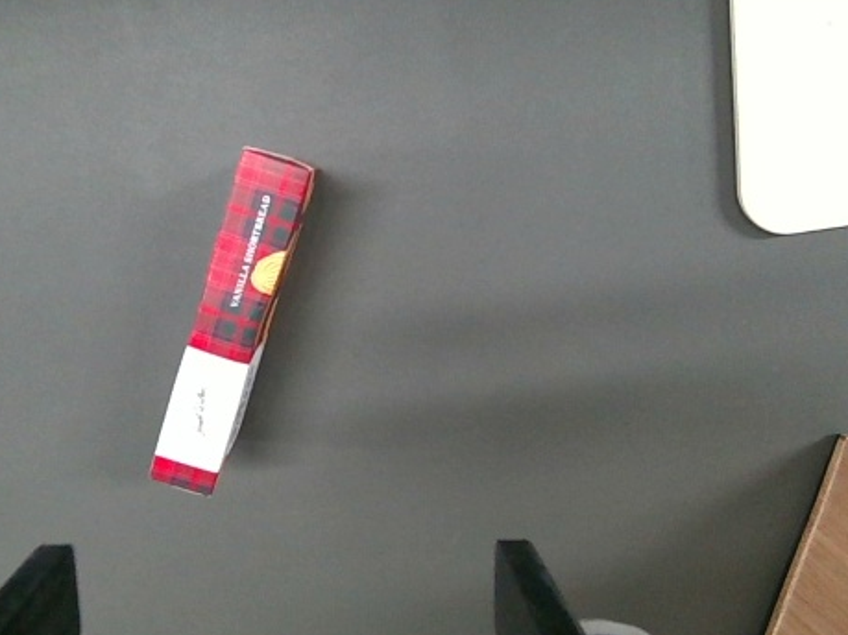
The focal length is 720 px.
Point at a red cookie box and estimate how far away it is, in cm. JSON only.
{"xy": [231, 318], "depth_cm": 42.2}
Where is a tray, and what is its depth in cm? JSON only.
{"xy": [830, 52], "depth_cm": 47.5}
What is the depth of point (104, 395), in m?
0.530
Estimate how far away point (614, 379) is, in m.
0.523
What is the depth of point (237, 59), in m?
0.486
